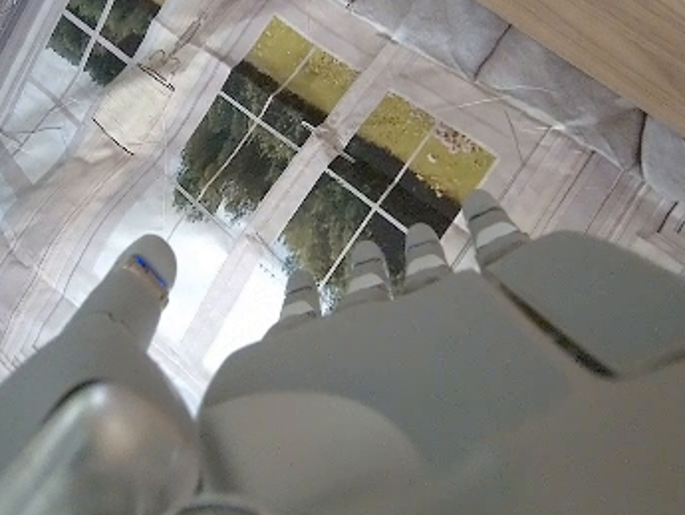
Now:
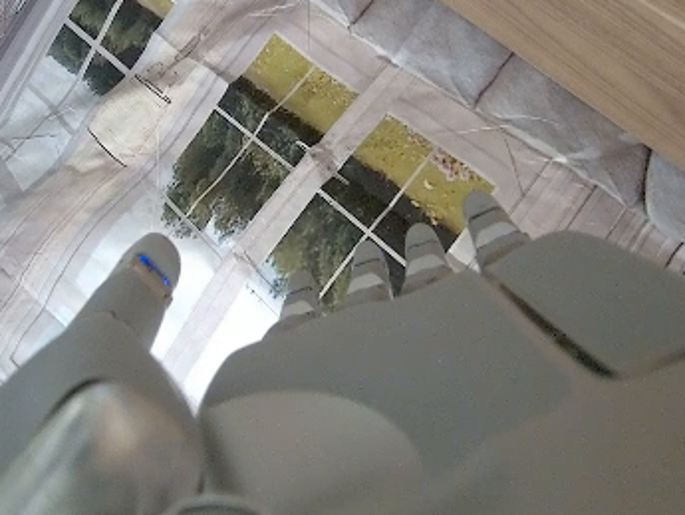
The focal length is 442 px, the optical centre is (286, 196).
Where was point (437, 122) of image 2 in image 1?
[439, 96]
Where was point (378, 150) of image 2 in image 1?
[381, 127]
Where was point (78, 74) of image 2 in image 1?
[79, 65]
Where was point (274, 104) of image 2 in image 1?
[278, 86]
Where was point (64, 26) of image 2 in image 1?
[62, 17]
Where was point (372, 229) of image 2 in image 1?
[379, 204]
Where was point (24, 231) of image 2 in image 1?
[38, 223]
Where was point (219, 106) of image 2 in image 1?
[223, 91]
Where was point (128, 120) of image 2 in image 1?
[132, 109]
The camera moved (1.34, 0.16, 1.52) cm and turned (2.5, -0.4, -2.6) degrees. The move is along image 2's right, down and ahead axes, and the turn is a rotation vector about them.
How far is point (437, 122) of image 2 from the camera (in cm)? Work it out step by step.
Same point in image 1: (439, 96)
Lens distortion: small, but non-square pixels can throw off triangulation
Depth by eye ≈ 51.9 cm
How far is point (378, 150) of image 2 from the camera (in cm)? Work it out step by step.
Same point in image 1: (381, 127)
Lens distortion: small
Without the rotation = (381, 127) rotated by (-2.5, 0.4, 2.6) degrees = (386, 151)
Shift in x = 386 − 378 = 8 px, too small to triangulate
Depth by eye ≈ 52.0 cm
